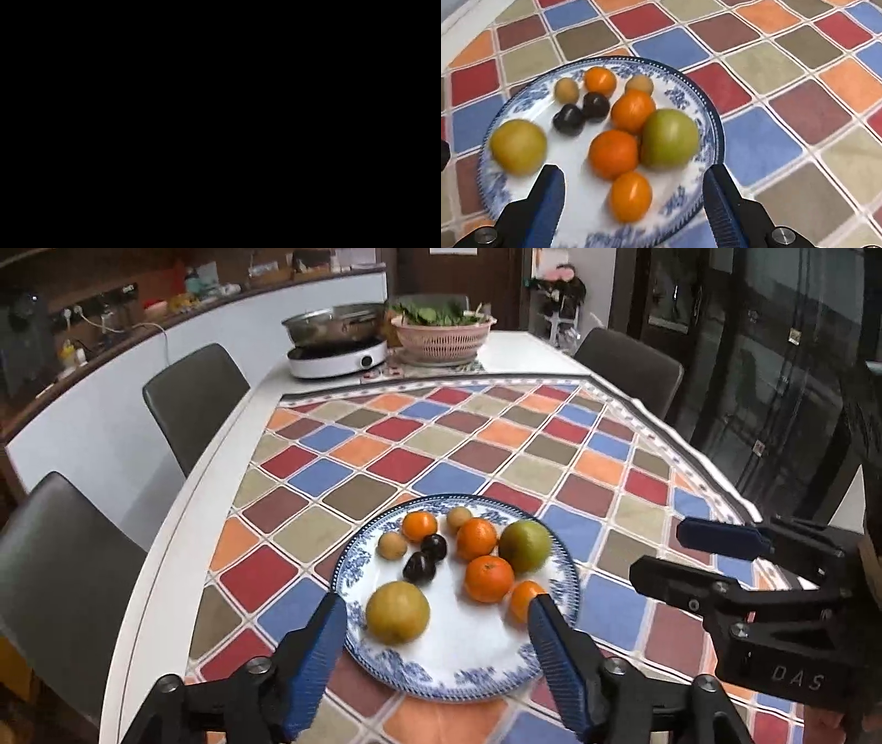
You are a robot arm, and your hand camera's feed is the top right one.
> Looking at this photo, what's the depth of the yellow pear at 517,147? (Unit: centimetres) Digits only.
25.1
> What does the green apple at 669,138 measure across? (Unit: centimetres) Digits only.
4.6
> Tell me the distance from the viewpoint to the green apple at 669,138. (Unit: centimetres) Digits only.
24.0
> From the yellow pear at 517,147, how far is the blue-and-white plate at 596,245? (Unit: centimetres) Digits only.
9.9
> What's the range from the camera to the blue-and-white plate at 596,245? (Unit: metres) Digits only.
0.216
